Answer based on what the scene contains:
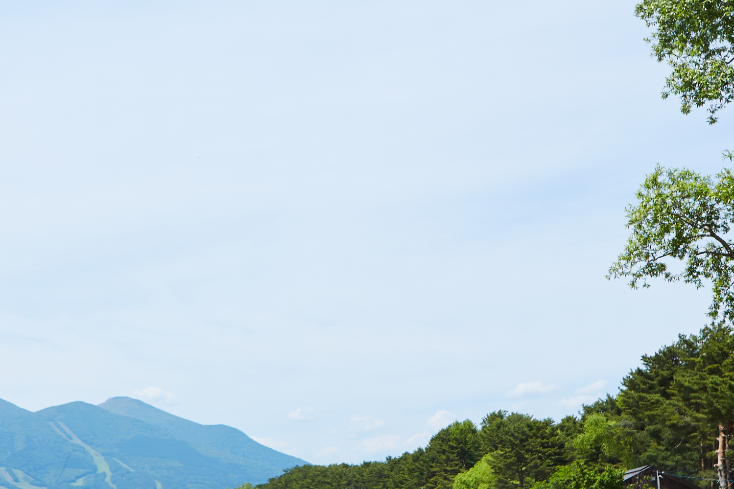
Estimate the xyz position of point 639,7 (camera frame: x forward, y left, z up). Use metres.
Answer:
(15.83, -4.34, 3.83)

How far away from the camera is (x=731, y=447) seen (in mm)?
50205

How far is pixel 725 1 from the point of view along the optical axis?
587 inches

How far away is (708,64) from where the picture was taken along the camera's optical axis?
1545 cm

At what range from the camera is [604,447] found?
76.2m

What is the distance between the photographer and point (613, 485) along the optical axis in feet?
164

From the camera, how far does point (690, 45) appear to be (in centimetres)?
1555

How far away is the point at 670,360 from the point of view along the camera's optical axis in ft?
196

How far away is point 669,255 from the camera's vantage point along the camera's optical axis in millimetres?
15055

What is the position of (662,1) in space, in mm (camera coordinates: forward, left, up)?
(15484, -4606, 3835)

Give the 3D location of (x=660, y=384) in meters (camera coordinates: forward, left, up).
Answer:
(59.47, -17.88, -8.71)

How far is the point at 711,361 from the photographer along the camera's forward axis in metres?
52.7
